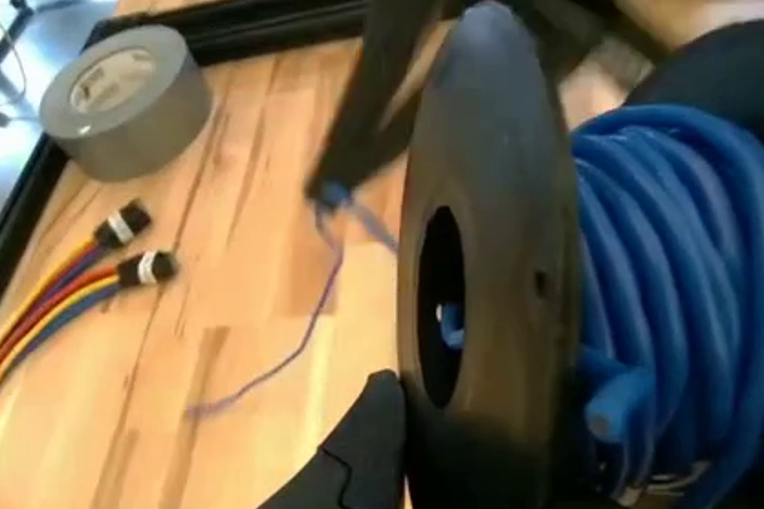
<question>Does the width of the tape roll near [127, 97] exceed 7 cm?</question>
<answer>yes</answer>
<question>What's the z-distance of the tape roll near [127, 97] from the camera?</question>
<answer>47.1 cm</answer>
